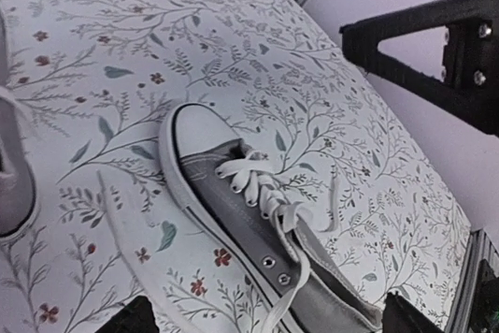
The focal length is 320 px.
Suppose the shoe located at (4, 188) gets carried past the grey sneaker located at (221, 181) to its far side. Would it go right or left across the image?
right
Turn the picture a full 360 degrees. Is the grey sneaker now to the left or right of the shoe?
right
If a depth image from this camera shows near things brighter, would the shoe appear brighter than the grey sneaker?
yes
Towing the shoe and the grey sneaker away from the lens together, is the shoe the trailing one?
yes
